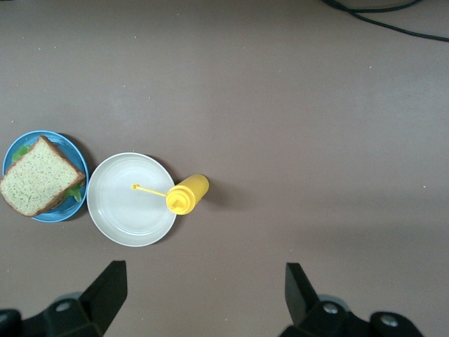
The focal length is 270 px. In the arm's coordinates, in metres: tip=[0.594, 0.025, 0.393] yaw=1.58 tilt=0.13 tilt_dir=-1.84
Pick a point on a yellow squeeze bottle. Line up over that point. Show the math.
Yellow squeeze bottle: at (184, 194)
Where the gripper would land: (242, 183)
Error right in the image ~ -0.081 m
Error up in the image ~ 0.001 m
Image right, in the arm's axes = (cos(yaw), sin(yaw)) = (cos(1.58), sin(1.58)) = (-0.009, 1.000)
Image up, in the arm's axes = (-sin(yaw), cos(yaw)) = (-1.000, -0.009)
Move = error right * image right + error up * image up = -0.081 * (-0.009, 1.000) + 0.001 * (-1.000, -0.009) = (0.000, -0.081) m
Target = tip + move = (0.594, 0.025) + (0.000, -0.081) = (0.594, -0.056) m
Distance to move = sqrt(0.000**2 + (-0.081)**2) = 0.081 m
Already lined up (within 0.02 m)? 0.081 >= 0.02, so no
